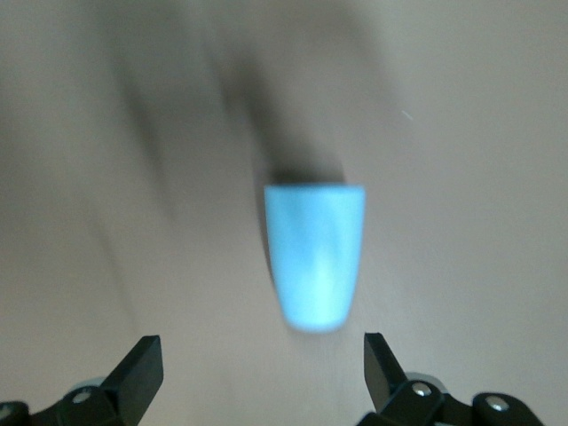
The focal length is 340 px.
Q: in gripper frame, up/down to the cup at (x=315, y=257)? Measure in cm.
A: up: 1.2
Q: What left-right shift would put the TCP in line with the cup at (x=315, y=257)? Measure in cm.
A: right: 3.5
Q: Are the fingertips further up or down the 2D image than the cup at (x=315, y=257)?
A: down
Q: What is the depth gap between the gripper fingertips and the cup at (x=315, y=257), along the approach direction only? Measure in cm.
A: 11.1
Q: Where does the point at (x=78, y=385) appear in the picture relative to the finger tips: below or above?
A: below
